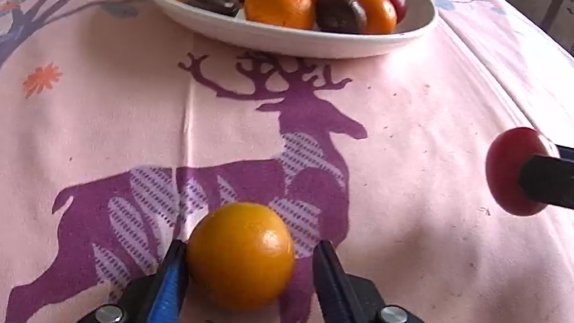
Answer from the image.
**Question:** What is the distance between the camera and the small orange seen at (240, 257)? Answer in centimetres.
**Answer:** approx. 10.6 centimetres

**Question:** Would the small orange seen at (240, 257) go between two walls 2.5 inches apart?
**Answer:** yes

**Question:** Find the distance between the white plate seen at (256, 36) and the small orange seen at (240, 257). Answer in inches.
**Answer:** approx. 5.3 inches

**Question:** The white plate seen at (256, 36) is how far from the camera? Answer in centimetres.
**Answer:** approx. 19.1 centimetres

